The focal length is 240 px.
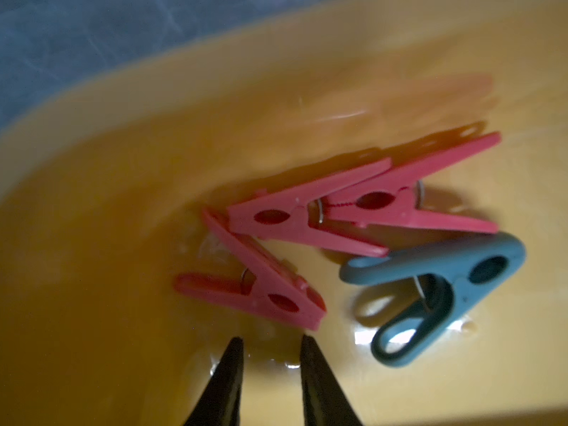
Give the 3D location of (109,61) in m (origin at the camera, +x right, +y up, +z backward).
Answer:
(-0.067, 0.054, -0.089)

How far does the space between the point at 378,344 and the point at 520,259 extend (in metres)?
0.061

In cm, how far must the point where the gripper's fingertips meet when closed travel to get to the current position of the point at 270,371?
2.1

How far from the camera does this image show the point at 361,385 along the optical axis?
0.104 metres

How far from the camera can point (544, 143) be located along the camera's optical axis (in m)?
0.083

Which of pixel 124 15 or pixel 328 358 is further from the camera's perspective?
pixel 328 358

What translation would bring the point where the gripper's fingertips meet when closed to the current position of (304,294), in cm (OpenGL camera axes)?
(1.1, 1.9, -0.6)

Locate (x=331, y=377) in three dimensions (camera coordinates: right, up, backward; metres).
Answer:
(0.015, -0.047, -0.074)

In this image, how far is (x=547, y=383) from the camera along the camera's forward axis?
0.096 metres

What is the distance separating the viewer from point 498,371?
3.83 inches

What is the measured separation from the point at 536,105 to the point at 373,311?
0.294 feet

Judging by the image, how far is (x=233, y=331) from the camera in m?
0.110

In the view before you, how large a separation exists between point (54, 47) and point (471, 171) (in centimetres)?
16.4

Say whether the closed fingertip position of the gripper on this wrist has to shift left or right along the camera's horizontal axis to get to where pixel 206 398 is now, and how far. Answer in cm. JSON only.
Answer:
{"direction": "left", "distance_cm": 1.8}

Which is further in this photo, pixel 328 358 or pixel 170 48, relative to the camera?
pixel 328 358

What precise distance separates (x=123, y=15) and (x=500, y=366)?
0.632ft

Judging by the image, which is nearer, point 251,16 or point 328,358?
point 251,16

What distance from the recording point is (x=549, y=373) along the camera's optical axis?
9.5cm

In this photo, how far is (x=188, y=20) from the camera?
8.7 centimetres

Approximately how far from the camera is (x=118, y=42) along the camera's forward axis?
3.47 inches

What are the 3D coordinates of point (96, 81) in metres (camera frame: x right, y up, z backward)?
(-0.073, 0.048, -0.090)

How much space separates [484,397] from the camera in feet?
0.326

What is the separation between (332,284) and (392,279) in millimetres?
25

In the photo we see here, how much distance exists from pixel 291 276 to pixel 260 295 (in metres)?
0.015

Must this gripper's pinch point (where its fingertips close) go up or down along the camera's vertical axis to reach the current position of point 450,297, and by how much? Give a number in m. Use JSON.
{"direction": "up", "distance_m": 0.021}
